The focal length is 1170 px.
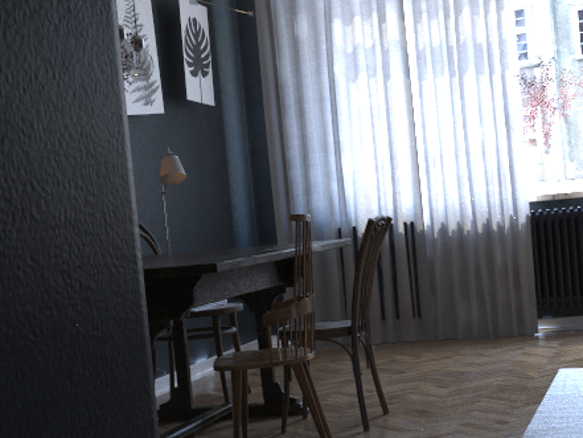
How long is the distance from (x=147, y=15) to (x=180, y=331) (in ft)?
6.02

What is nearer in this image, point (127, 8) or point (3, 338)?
point (3, 338)

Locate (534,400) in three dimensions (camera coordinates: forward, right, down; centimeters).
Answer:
(474, 100, 75)

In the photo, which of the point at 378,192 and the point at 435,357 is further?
the point at 378,192

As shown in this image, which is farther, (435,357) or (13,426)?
(435,357)

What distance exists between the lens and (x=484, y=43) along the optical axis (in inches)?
275

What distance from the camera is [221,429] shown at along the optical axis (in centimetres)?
481

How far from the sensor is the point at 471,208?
7049mm

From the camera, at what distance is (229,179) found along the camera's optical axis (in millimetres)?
7287

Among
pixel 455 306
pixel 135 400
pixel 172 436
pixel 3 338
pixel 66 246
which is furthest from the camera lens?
pixel 455 306

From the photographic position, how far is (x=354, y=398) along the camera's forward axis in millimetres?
5235

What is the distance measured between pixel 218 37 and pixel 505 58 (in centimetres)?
177

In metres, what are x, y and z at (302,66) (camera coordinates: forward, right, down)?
(7.38, 0.07, -0.95)

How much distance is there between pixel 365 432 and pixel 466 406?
1.77 ft

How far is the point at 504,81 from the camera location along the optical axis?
6.92 meters

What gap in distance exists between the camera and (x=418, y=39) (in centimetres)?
707

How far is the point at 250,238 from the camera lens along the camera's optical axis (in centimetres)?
755

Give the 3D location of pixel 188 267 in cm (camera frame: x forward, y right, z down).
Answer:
(361, -31, 15)

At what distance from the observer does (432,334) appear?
713 cm

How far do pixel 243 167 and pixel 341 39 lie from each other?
1.03 metres

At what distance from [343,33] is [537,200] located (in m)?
1.57

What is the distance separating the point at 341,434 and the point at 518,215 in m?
2.88

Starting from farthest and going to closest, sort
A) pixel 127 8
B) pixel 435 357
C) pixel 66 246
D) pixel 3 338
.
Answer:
1. pixel 435 357
2. pixel 127 8
3. pixel 66 246
4. pixel 3 338
